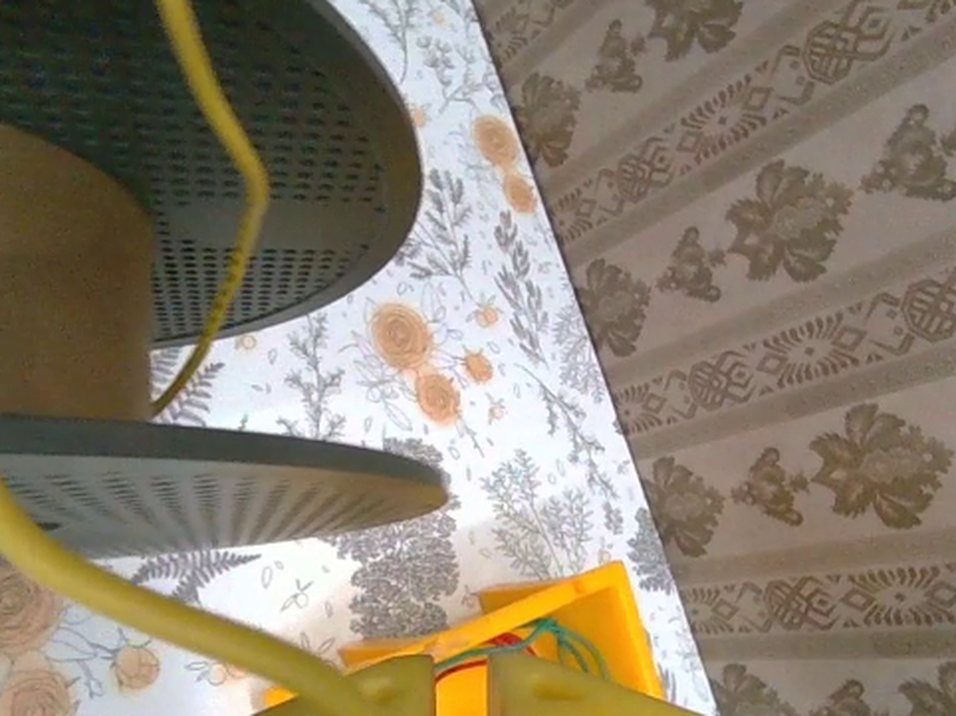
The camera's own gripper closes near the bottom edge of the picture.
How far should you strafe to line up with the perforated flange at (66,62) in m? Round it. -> Roughly 0.06 metres to the left for the perforated flange at (66,62).
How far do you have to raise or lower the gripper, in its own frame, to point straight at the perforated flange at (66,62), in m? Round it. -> In the end effector's frame, the vertical correction needed to align with the perforated flange at (66,62) is 0.07 metres up.
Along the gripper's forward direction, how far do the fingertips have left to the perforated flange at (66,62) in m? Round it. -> About 0.05 metres along the axis.
